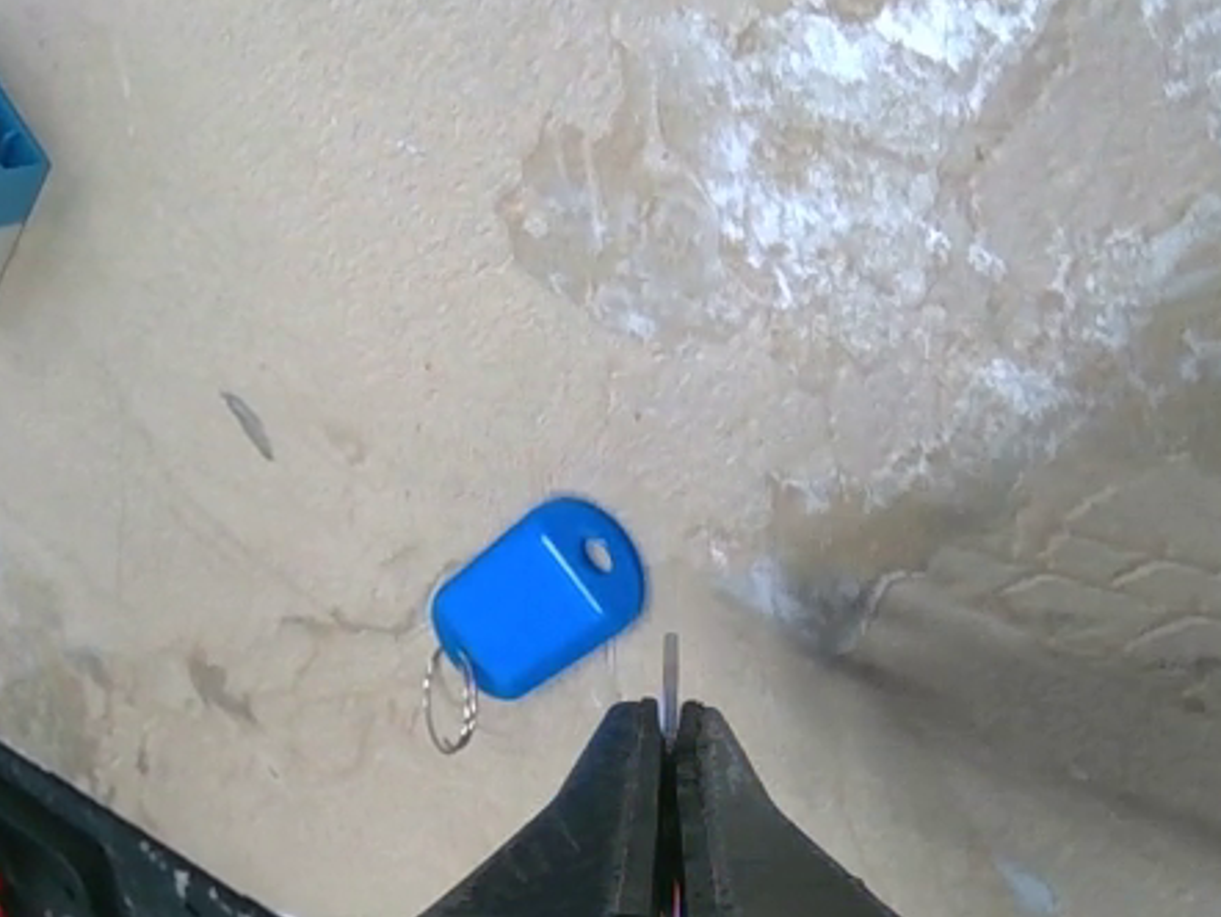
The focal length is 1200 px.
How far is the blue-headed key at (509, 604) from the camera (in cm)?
18.3
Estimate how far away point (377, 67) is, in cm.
15.9
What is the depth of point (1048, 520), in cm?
13.1
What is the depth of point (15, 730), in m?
0.35
